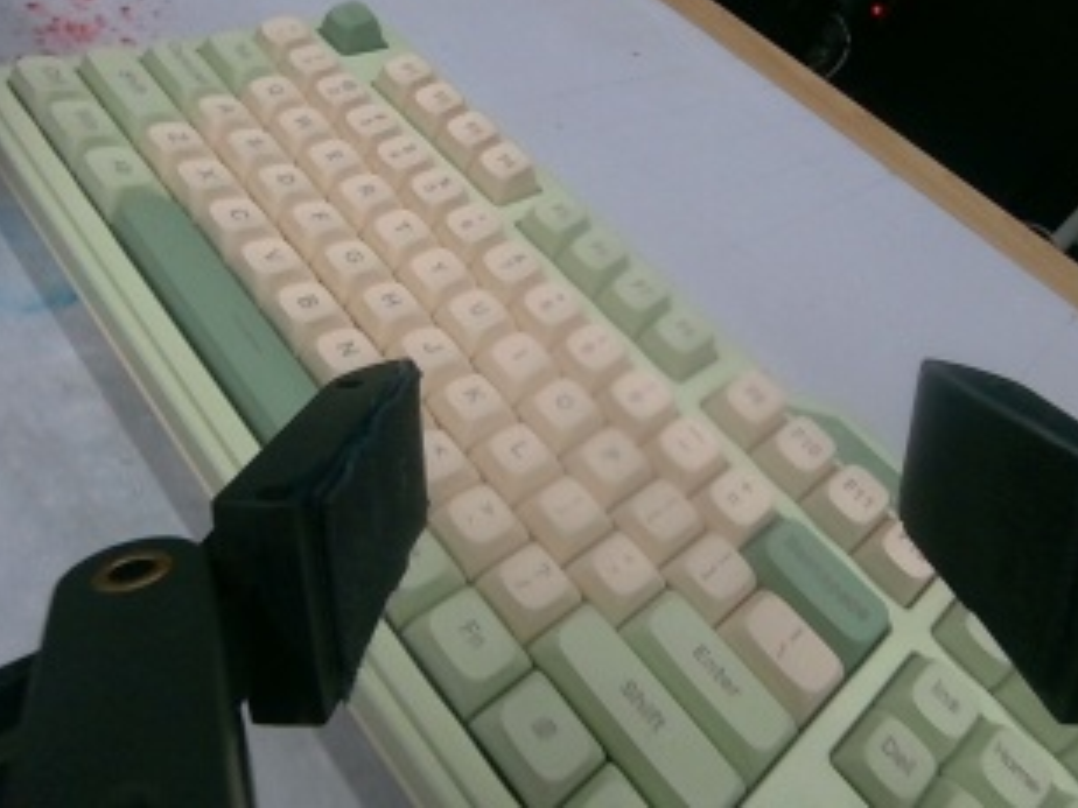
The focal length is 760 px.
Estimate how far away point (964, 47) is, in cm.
157.0
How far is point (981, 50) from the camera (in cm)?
154.6
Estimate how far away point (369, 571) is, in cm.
7.9
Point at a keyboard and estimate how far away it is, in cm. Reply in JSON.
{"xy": [680, 634], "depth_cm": 16.8}
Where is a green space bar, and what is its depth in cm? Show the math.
Location: (246, 358)
Edges: (183, 328), (240, 288)
Span in the image = √((240 - 183)² + (328 - 288)²) = 70 px
Real span ≈ 1.7 cm
Distance = focal length · real span / span in the image = 760 · 1.7 / 70 = 18.5 cm
